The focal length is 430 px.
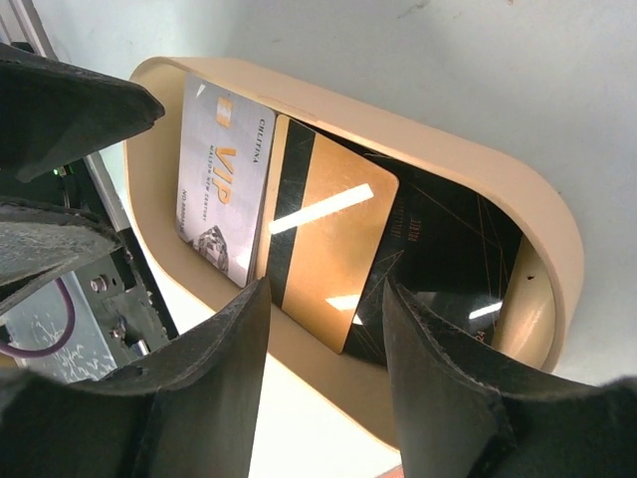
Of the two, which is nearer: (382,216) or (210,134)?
(382,216)

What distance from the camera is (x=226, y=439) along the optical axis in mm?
86

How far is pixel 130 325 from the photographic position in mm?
361

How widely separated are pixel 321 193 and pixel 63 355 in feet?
1.65

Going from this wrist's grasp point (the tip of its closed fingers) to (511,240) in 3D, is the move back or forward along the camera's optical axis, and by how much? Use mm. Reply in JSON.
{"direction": "back", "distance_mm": 28}

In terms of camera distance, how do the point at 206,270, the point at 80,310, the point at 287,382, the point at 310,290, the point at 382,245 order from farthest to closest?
1. the point at 80,310
2. the point at 287,382
3. the point at 206,270
4. the point at 310,290
5. the point at 382,245

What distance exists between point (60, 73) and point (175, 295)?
0.19 m

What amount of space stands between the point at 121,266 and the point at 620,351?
313mm

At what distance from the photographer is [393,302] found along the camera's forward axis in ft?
0.42

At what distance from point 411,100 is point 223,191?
0.09 meters

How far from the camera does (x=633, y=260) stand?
0.12 meters

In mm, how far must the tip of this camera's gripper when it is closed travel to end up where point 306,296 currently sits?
29

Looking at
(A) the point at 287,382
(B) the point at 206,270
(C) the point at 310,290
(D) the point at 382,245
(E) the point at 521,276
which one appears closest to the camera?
(E) the point at 521,276

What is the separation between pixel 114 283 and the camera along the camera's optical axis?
0.34 m

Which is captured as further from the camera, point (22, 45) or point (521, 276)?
point (22, 45)

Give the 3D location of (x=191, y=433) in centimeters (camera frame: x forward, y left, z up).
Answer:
(6.5, 1.9, -2.9)

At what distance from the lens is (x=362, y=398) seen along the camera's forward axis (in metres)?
0.16

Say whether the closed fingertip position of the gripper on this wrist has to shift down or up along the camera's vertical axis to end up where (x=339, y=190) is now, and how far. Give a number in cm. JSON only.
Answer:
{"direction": "up", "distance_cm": 3.4}

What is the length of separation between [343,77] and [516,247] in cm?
9.1

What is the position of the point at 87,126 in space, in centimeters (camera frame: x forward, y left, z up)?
(15.1, 8.1, 3.9)

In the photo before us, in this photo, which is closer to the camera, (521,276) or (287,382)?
(521,276)

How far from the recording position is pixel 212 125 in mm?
177

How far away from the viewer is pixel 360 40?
0.511 ft

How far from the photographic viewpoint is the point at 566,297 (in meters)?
0.10

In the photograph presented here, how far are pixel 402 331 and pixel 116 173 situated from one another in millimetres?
263

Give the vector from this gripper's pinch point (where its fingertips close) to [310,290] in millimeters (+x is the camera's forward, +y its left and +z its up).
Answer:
(25, 6, -4)

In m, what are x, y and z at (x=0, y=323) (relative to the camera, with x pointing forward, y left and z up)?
(0.673, 0.494, -0.131)
